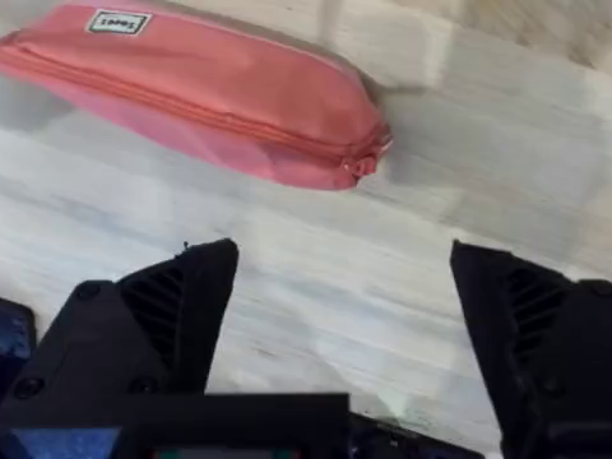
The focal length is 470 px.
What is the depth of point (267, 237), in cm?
39.8
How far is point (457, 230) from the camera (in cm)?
36.6
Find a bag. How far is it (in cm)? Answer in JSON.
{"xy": [184, 94], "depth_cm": 26.6}
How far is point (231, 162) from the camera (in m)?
0.29
